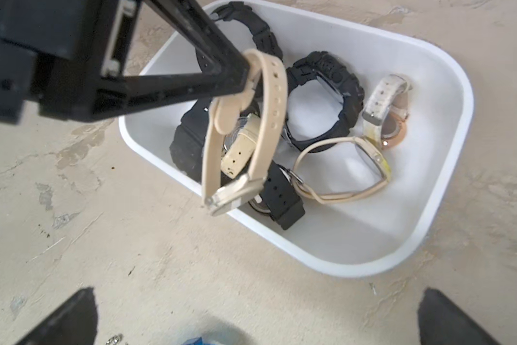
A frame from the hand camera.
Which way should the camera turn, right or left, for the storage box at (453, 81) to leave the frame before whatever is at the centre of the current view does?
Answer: Left.
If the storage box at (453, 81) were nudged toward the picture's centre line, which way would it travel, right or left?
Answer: Left.
